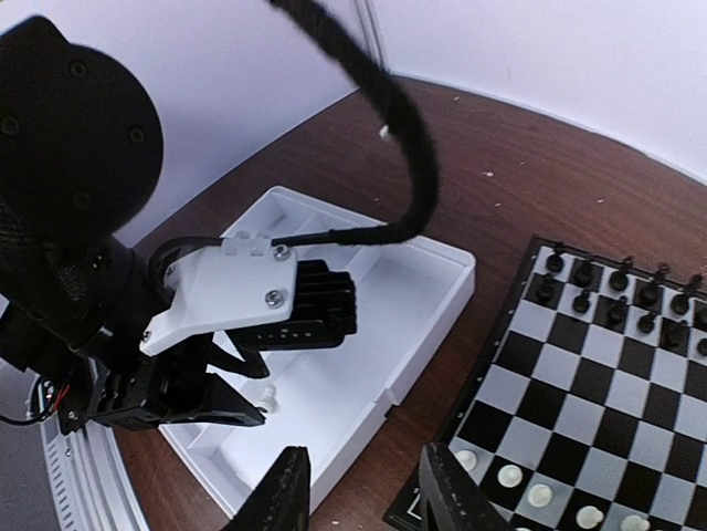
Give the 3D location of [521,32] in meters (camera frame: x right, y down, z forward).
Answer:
(0.242, -0.341, 0.449)

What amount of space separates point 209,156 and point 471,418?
22.47 inches

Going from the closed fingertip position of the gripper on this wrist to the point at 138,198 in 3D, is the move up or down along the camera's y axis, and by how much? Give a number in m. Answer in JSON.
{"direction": "up", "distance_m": 0.072}

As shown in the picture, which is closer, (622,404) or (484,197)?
(622,404)

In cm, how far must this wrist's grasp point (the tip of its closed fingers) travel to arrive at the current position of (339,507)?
19.7

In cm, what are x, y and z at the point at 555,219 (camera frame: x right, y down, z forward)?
(20.8, -4.6, 36.0)

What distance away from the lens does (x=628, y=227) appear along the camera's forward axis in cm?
32.6

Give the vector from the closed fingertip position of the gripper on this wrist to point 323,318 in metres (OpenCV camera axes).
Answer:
(-0.016, -0.033, 0.056)

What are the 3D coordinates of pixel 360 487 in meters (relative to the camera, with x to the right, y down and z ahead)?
(0.001, 0.168, 0.248)

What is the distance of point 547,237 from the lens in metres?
0.349

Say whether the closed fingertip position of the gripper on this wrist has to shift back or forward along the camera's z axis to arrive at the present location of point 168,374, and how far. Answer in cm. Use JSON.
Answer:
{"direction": "forward", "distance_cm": 5.5}

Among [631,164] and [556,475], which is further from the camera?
[631,164]

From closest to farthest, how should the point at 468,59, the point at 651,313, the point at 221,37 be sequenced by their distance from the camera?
the point at 651,313
the point at 221,37
the point at 468,59

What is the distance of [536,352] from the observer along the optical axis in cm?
26.4

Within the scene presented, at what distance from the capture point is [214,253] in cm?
15.8

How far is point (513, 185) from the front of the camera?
0.408m

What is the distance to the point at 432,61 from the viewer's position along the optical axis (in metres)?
0.628

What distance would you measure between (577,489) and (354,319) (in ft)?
0.654

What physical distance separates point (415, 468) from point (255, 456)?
0.440 feet

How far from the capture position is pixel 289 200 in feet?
1.413

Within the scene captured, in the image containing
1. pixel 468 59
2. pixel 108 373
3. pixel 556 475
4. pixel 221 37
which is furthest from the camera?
pixel 468 59

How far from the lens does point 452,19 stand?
526 mm

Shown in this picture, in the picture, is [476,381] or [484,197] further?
[484,197]

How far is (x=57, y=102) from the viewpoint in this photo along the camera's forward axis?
0.219ft

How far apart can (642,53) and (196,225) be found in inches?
26.06

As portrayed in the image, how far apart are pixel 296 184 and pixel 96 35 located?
0.388 m

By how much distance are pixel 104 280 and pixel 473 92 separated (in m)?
0.614
